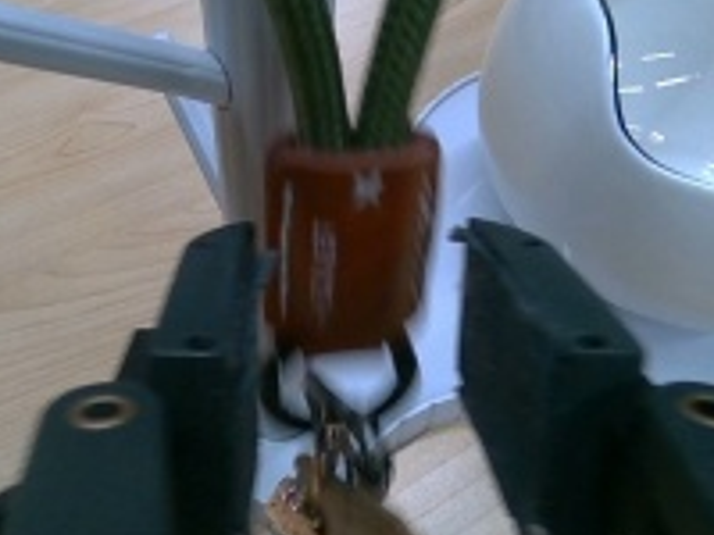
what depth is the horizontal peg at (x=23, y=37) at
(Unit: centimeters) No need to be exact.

9 cm

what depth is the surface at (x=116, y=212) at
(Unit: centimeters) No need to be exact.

27 cm

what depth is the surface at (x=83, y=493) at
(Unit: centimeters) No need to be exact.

6 cm

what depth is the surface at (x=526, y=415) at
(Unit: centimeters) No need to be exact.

8 cm

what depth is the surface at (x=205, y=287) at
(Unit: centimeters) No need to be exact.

9 cm

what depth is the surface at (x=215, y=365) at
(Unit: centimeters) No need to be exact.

7 cm

